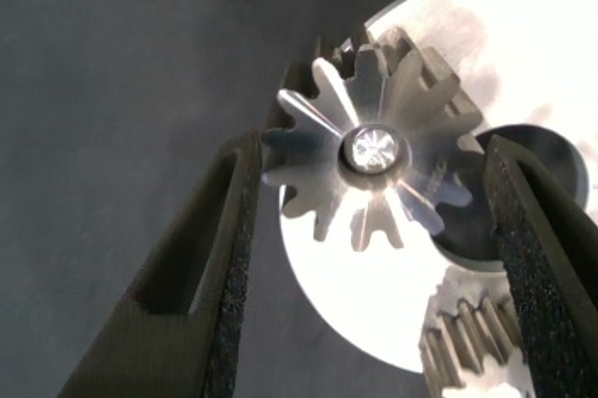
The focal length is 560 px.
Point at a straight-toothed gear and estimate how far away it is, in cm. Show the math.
Position in the image: (368, 150)
Opposite edges: (276, 184), (475, 109)
Apparent size = sqrt((475 - 276)^2 + (184 - 109)^2) = 213 px
True size: about 4.6 cm
Distance = focal length * true size / apparent size = 560 * 4.6 / 213 = 12.1 cm
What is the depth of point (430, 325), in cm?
18.4
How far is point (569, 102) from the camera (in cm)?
15.4
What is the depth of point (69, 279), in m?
0.176
